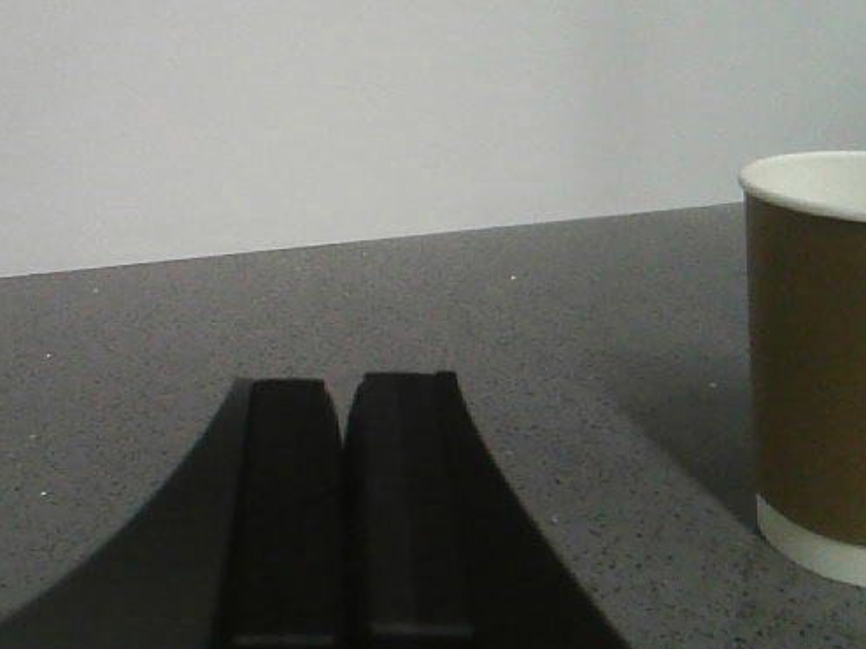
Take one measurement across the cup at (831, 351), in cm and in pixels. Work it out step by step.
Actual size ~ 15.3 cm
Opposite edges: (831, 151), (831, 579)
Size in pixels = 579 - 151 = 428 px
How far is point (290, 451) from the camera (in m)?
0.10
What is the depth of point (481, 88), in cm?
69.2
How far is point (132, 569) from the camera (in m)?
0.07
